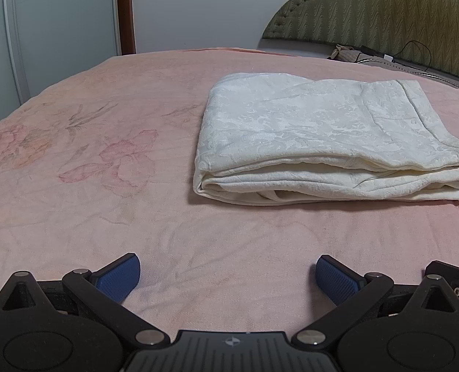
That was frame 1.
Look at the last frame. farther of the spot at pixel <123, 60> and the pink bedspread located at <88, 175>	spot at pixel <123, 60>
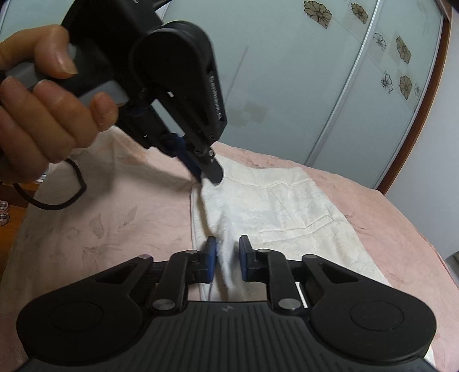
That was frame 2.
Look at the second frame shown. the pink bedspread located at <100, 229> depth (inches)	5.6
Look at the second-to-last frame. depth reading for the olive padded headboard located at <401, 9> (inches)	39.4
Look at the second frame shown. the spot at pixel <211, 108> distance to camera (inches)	4.8
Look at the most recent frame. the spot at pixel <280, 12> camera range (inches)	19.5
